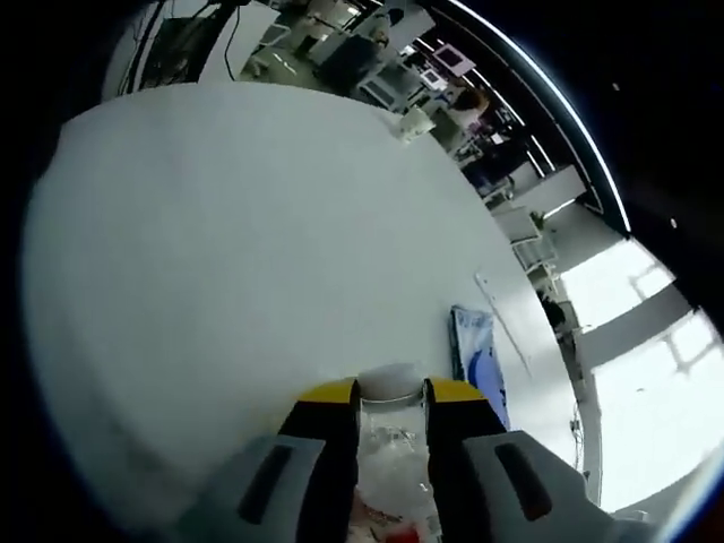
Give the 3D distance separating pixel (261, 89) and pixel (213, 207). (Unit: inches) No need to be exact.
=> around 9 in
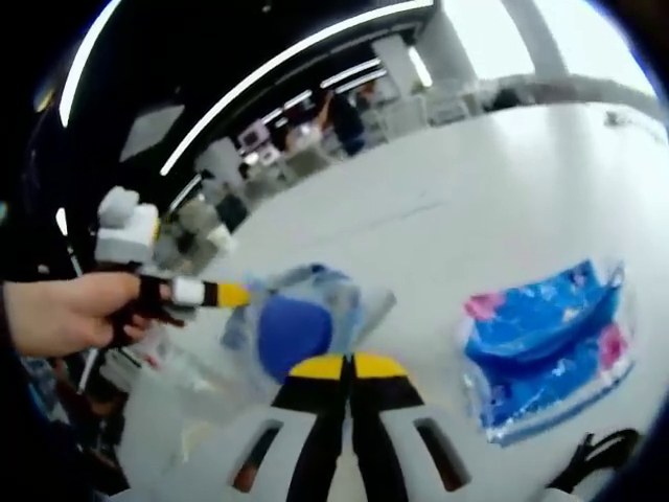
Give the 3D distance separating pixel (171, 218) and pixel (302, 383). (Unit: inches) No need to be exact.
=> around 215 in
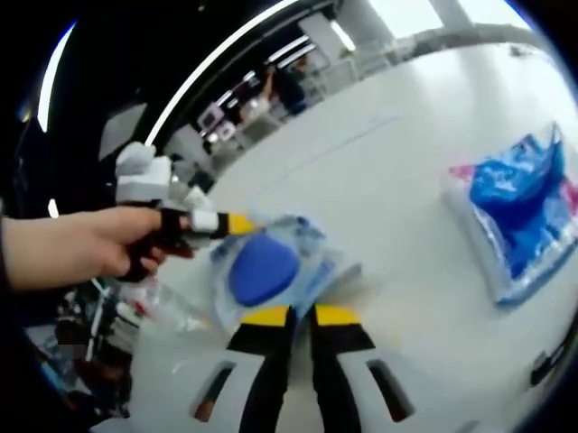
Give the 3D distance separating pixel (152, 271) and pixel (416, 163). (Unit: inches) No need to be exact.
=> around 12 in
